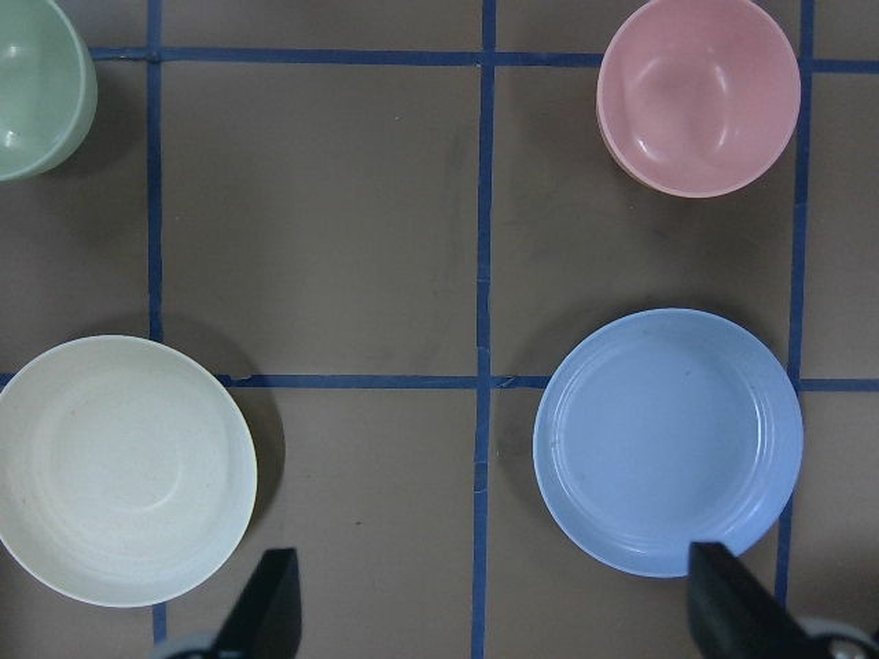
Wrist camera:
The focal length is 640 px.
> How far forward of the tool tip is the blue plate at column 668, row 440, along the tool axis, in centimeters? Use a full sentence.
Moving straight along its axis, the tool tip reaches the level of the blue plate at column 668, row 440 after 32.1 centimetres.
> From the wrist camera view, is the blue plate at column 668, row 440 on the gripper's left side?
no
